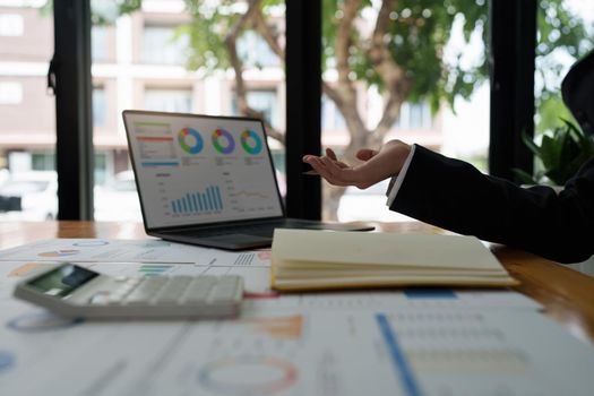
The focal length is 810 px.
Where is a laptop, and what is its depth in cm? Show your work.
Location: (209, 180)
Edge pixels: (126, 132), (368, 230)
Apparent size = √((368 - 126)² + (230 - 132)²) = 261 px
True size ≈ 35.3 cm
Distance from the camera = focal length × true size / apparent size = 810 × 35.3 / 261 = 109.6 cm
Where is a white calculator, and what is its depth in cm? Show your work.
Location: (132, 294)
Edge pixels: (15, 290), (241, 297)
Apparent size = √((241 - 15)² + (297 - 290)²) = 226 px
True size ≈ 18.7 cm
Distance from the camera = focal length × true size / apparent size = 810 × 18.7 / 226 = 67.0 cm
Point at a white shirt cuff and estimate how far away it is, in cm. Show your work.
Location: (398, 179)
Edge pixels: (386, 204), (415, 145)
Apparent size = √((415 - 386)² + (204 - 145)²) = 66 px
True size ≈ 7.2 cm
Distance from the camera = focal length × true size / apparent size = 810 × 7.2 / 66 = 88.4 cm
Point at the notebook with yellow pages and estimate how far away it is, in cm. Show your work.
Location: (380, 260)
Edge pixels: (272, 258), (516, 281)
Apparent size = √((516 - 272)² + (281 - 258)²) = 245 px
True size ≈ 22.6 cm
Distance from the camera = focal length × true size / apparent size = 810 × 22.6 / 245 = 74.7 cm
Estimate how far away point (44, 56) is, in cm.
152.2
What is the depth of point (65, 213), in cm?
151.5
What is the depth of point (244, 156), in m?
1.170
